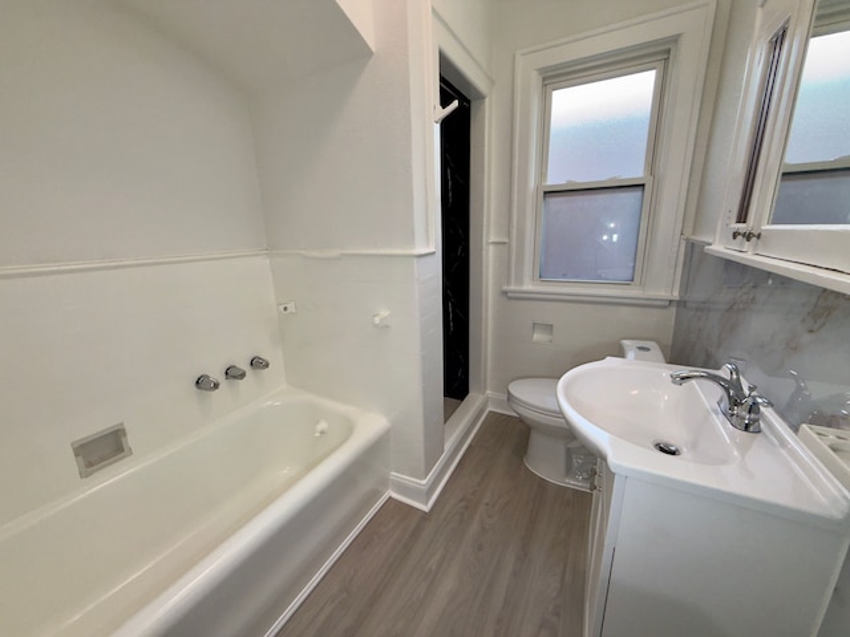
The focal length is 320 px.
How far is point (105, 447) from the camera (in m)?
1.192
